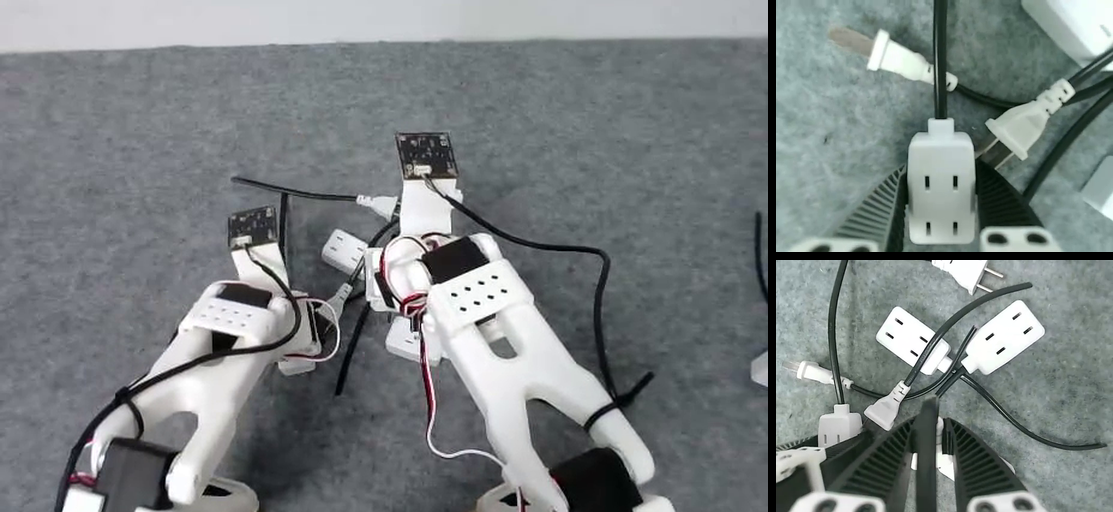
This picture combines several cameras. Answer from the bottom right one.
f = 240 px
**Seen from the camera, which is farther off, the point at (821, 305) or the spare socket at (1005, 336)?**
the point at (821, 305)

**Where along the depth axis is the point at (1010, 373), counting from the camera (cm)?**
18 cm

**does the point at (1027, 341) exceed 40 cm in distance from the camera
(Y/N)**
N

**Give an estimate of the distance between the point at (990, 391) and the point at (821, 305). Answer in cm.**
16 cm

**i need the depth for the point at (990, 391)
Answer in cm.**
18 cm

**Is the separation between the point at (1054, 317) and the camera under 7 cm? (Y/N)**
N

